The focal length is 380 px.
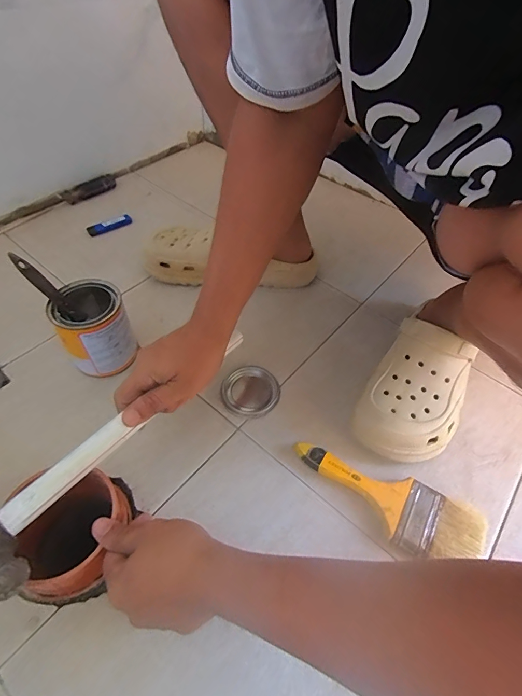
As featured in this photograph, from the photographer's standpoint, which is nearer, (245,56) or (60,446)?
(245,56)

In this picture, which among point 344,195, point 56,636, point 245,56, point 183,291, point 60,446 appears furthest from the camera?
point 344,195

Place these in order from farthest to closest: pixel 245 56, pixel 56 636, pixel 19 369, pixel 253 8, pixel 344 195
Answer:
pixel 344 195, pixel 19 369, pixel 56 636, pixel 245 56, pixel 253 8

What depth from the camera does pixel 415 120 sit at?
225 mm

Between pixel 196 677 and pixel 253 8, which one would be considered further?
pixel 196 677

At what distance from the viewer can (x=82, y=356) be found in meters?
0.47

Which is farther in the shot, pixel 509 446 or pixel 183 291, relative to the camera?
pixel 183 291

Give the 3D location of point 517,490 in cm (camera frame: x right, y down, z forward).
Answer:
(30.3, 16.7, 44.1)

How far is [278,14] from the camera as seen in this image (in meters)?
0.25

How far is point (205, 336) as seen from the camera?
0.40m

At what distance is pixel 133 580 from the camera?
297mm

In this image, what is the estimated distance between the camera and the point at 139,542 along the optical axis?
1.057ft

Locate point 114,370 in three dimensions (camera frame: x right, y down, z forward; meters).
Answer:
(-0.195, 0.030, 0.518)

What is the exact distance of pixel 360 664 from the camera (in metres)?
0.21

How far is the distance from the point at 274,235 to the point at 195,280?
257 millimetres

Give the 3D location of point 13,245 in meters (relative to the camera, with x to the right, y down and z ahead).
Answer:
(-0.430, -0.180, 0.677)

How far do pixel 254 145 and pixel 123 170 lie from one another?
58.0 centimetres

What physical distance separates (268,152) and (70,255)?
0.46 metres

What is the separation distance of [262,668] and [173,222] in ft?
2.20

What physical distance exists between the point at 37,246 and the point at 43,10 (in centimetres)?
34.5

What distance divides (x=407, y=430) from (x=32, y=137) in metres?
0.75

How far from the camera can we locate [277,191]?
36.6 centimetres

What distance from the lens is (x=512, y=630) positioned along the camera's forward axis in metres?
0.17
